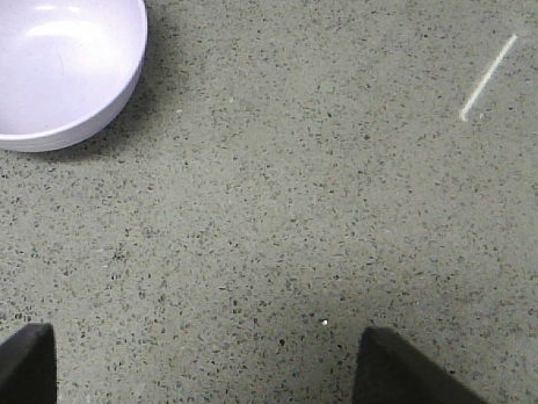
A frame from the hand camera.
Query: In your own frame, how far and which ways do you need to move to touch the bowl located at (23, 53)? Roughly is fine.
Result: 116mm left, 40mm up and 285mm forward from the fingertips.
